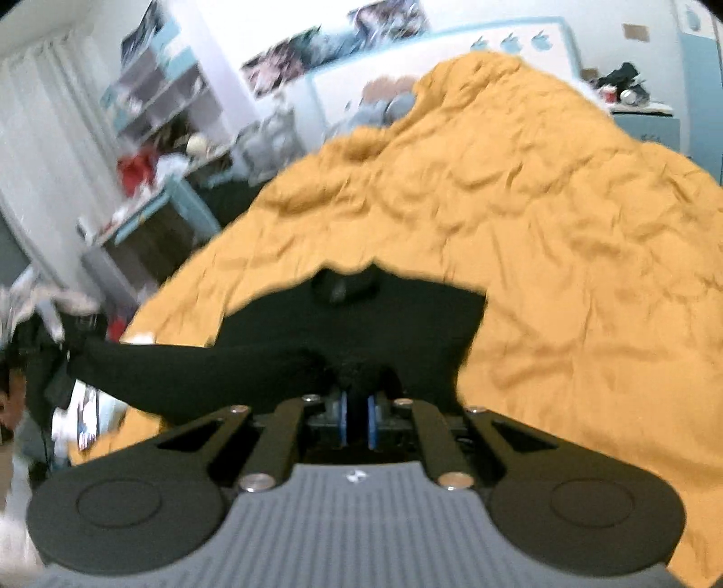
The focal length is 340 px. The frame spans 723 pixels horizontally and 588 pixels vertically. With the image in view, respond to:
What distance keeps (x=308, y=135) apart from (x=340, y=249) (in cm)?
169.1

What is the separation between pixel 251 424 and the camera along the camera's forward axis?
0.274 ft

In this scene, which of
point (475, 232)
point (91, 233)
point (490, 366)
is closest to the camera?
point (490, 366)

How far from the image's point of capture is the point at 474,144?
29.21 inches

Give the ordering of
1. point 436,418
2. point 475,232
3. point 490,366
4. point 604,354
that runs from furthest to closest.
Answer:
point 475,232, point 490,366, point 604,354, point 436,418

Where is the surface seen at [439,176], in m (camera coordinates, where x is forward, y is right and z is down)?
(0.758, 0.195, -0.308)

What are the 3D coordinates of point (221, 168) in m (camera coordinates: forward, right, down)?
(2.091, -0.958, -0.946)

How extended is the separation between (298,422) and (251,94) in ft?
8.409

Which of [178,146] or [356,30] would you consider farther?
[178,146]

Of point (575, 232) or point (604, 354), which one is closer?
point (604, 354)

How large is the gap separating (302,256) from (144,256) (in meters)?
2.416

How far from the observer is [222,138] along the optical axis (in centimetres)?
205.8

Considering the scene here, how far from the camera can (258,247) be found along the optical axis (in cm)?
96.5

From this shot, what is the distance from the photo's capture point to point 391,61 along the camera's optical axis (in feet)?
5.162

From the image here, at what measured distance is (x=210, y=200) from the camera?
1.501 metres

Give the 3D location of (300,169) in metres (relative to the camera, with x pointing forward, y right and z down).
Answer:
(1.240, -0.226, -0.527)

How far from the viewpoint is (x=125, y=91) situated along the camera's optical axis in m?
1.843

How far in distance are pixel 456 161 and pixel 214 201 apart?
1.206 meters

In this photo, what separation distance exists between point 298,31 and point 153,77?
1163 millimetres

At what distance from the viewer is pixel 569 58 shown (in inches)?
46.31

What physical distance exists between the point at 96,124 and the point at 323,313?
2.994 metres

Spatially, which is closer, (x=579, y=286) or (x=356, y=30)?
(x=579, y=286)

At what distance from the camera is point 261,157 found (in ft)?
6.474
